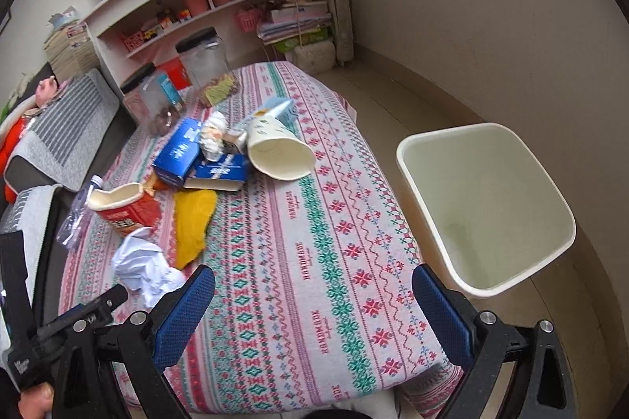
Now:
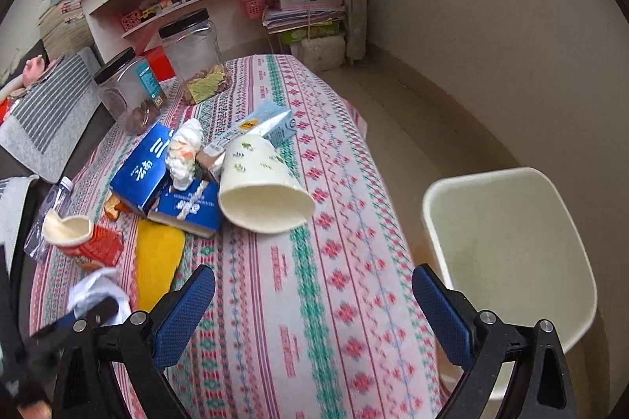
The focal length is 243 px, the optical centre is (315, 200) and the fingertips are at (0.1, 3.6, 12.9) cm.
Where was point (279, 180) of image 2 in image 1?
[290, 137]
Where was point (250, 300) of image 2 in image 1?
[272, 229]
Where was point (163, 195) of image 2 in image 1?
[198, 167]
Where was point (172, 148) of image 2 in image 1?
[204, 132]
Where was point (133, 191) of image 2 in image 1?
[174, 166]
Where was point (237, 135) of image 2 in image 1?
[253, 119]
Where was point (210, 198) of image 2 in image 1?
[237, 163]
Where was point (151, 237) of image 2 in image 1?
[188, 200]
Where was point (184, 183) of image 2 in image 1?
[215, 156]
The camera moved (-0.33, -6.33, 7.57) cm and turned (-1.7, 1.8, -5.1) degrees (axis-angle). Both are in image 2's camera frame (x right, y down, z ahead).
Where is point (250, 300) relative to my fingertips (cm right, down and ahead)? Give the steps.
In image 1: (272, 229)
Lens distortion: too large to triangulate
Depth ≈ 18.2 cm
Right of the camera ≈ -5.3 cm
Down from the camera ≈ 8.2 cm
Offset = (right, down, depth) - fingertips = (-5.3, 8.2, 18.2) - (0.1, 3.6, 12.9) = (-5.4, 4.6, 5.3) cm
If I closed now, would that point be between the fingertips? no
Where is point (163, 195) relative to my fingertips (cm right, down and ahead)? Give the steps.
In image 1: (198, 167)
Lens distortion: too large to triangulate
Depth ≈ 22.3 cm
Right of the camera ≈ -16.3 cm
Down from the camera ≈ -0.5 cm
Offset = (right, down, depth) - fingertips = (-16.3, -0.5, 22.3) - (0.1, 3.6, 12.9) = (-16.4, -4.1, 9.4) cm
If I closed now, would that point be between the fingertips? no
